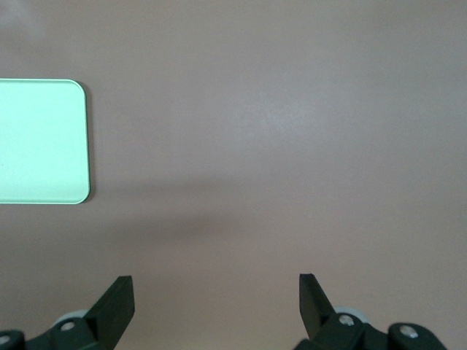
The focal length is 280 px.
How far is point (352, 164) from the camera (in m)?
0.614
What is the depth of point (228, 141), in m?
0.609
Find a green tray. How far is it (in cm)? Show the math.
Location: (44, 164)
Edges: (44, 79), (44, 203)
Apparent size = 203 - 79 = 124 px
Physical size ~ 26.6 cm
Distance from the camera = focal length * physical size / apparent size = 280 * 26.6 / 124 = 60.1 cm
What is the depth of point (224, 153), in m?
0.612
